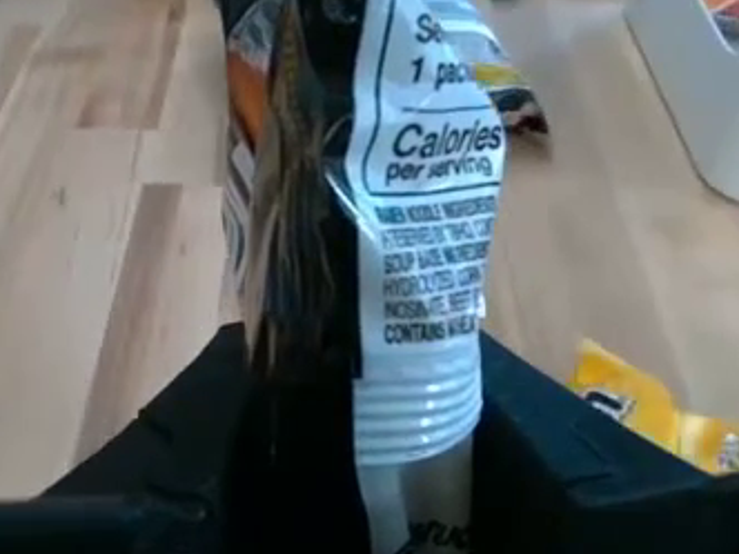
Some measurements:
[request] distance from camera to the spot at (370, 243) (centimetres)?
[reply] Close to 6.8cm.
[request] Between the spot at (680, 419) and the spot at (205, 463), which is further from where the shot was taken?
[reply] Farther: the spot at (680, 419)
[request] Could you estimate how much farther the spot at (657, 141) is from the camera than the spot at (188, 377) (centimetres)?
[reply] Looks like 29.6cm.
